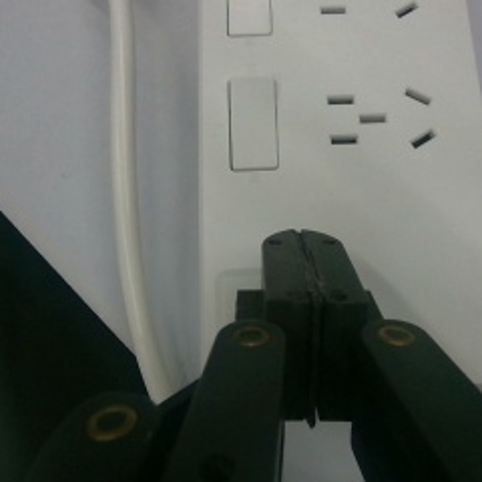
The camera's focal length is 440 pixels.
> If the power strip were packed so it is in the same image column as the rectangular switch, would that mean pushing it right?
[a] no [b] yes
a
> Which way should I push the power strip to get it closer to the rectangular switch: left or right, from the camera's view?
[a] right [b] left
b
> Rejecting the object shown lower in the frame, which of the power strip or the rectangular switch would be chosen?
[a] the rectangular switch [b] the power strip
a
